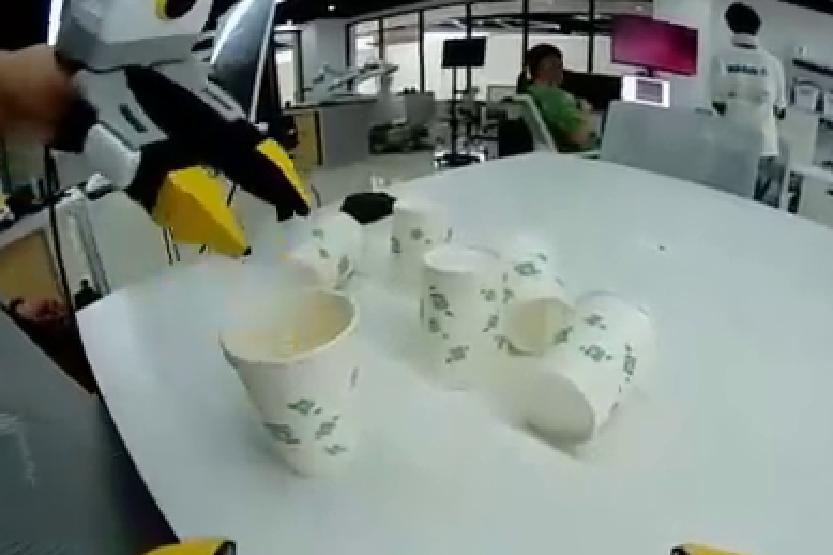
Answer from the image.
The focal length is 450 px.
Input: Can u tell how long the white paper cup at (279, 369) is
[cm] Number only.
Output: 9.6
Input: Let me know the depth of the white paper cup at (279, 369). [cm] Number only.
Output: 19.5
